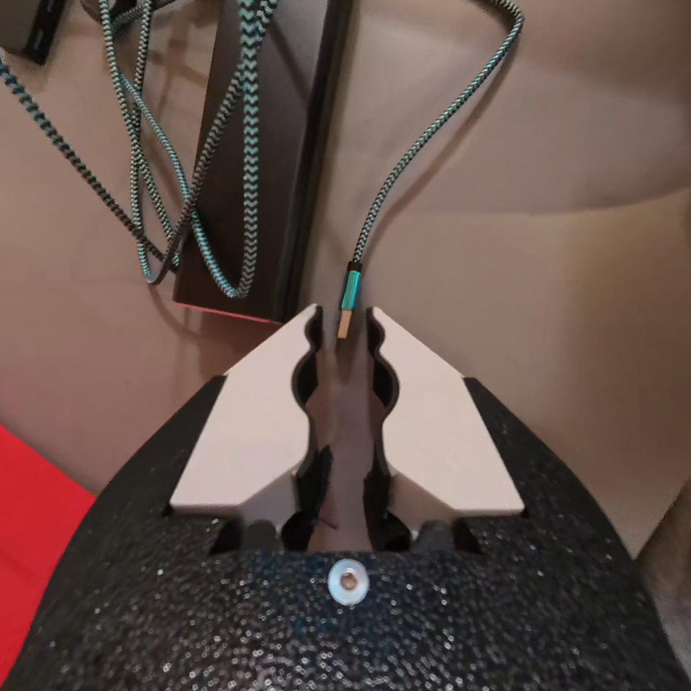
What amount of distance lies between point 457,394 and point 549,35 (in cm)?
15.9

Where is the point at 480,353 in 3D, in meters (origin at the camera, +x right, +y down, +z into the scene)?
(0.058, 0.004, 0.148)

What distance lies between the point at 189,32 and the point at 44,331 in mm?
174

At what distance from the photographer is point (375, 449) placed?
15.5 centimetres

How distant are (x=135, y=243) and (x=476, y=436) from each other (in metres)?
0.187

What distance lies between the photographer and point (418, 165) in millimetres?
151

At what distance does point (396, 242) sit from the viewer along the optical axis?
0.154m

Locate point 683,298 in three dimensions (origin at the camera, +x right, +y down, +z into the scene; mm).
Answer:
(132, -18, 134)

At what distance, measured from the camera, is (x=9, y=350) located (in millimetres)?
193

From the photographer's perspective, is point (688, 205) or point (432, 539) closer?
point (432, 539)

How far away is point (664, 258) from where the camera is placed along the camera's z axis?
0.135m

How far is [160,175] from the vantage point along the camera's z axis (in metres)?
0.174

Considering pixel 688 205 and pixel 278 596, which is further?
pixel 688 205

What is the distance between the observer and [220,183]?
14.3 centimetres

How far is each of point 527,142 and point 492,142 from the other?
0.014 meters

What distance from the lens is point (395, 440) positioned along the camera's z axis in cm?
7.6

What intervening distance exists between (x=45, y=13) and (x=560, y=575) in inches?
12.14

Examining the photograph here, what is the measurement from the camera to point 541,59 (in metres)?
0.141

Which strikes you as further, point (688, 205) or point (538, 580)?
point (688, 205)

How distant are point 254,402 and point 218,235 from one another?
0.089m

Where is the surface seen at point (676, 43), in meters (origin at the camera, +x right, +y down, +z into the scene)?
(0.128, -0.117, 0.132)
